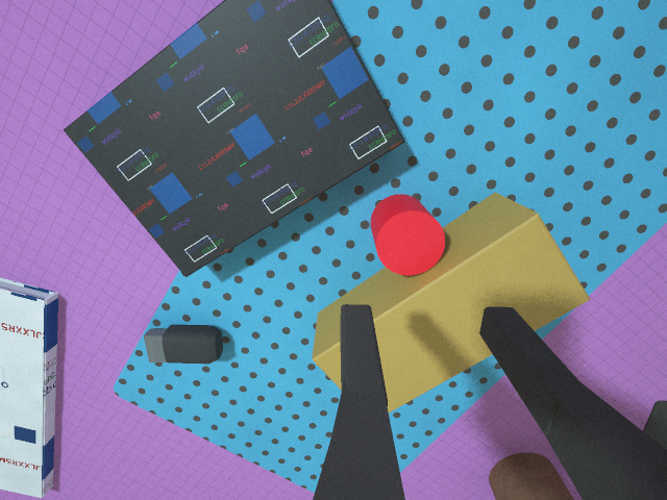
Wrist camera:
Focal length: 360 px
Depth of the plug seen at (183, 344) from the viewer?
That's 231mm.

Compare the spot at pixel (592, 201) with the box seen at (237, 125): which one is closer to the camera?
Should be the box seen at (237, 125).

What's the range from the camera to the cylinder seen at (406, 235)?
I'd estimate 178mm.

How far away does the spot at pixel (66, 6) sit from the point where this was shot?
182mm, roughly.

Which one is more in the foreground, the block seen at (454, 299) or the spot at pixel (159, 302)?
Should be the block seen at (454, 299).

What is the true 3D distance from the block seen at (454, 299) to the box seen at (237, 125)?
Around 138mm, point to point.

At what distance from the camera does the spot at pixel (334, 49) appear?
Estimated at 163mm.

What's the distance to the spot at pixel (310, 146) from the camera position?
About 178mm.

